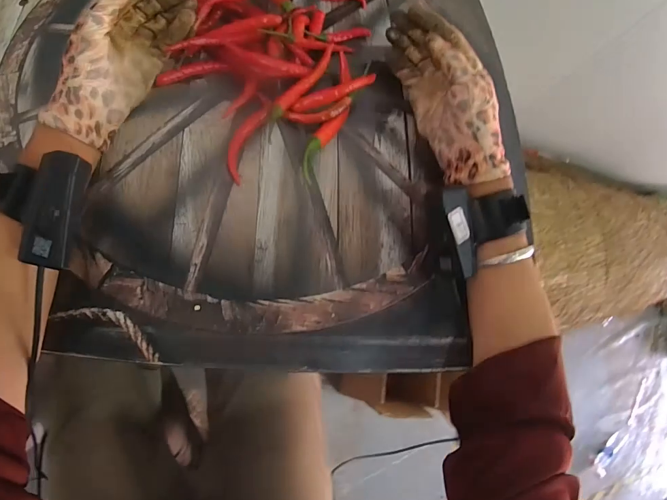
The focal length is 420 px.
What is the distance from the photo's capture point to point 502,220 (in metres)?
0.32

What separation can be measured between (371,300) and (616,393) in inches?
64.55

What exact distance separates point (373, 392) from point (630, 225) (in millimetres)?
1130

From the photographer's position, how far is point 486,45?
1.414 ft

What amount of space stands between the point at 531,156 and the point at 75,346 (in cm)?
151.3

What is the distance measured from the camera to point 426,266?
34.8 centimetres

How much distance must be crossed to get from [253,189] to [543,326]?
25.8 cm

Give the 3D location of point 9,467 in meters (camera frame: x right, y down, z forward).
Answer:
(-0.192, 0.135, 0.173)

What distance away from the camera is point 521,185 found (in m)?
0.41

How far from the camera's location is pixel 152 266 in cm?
28.4

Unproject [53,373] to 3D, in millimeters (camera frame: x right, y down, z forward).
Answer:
(-319, 142, 388)

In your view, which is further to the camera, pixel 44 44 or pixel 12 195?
pixel 44 44

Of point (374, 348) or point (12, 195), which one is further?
point (374, 348)

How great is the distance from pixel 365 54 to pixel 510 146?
0.17 meters

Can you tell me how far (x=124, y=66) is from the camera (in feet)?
0.88

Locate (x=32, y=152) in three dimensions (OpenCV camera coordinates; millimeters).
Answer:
(-194, -69, 218)

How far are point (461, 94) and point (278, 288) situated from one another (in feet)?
0.68

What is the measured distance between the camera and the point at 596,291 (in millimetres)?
1171

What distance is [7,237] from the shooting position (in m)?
0.21

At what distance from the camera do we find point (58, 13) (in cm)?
29.7
